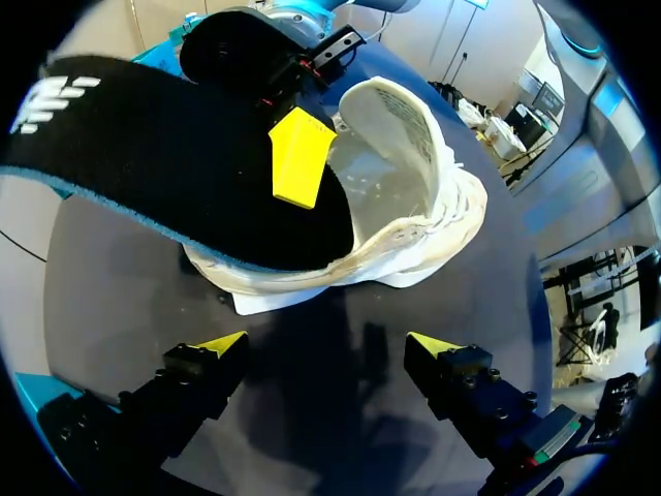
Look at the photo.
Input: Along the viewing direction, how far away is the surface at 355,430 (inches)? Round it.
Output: 6 in.
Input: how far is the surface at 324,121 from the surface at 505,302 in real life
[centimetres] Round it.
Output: Around 29 cm.
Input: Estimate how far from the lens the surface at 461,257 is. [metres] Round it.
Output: About 0.22 m from the camera.
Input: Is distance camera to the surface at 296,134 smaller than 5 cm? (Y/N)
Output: N
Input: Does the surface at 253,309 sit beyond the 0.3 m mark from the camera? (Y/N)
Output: N
